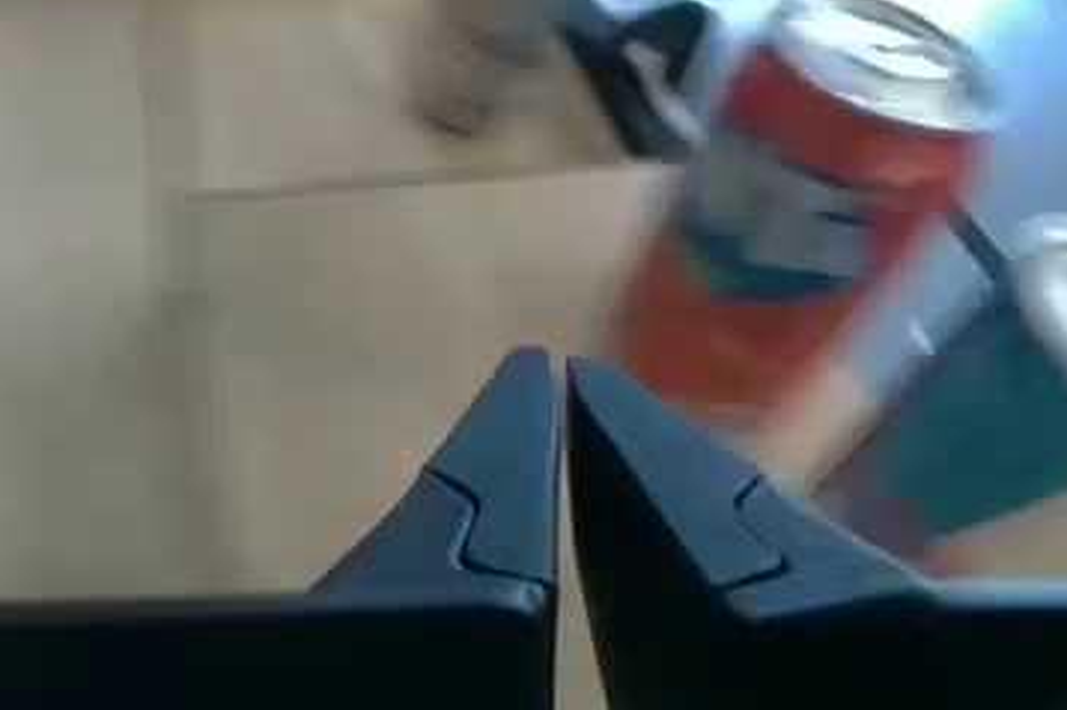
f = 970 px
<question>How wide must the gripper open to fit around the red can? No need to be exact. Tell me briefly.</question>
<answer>Maybe 57mm.</answer>
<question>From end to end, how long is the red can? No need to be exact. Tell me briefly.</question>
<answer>Best guess, 119mm.</answer>
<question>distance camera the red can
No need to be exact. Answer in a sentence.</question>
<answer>The camera is 219mm from the red can.</answer>
